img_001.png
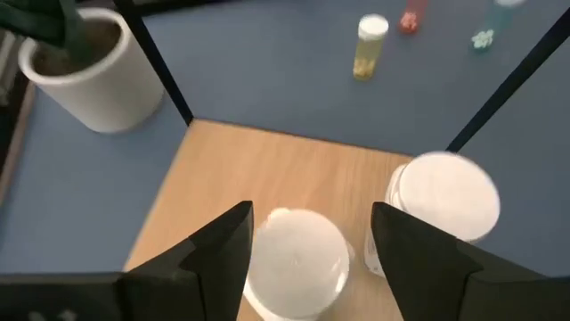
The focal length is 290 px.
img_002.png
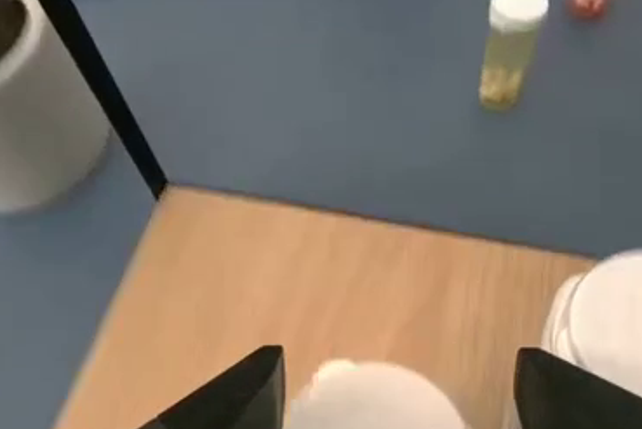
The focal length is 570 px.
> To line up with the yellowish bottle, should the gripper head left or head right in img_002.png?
right
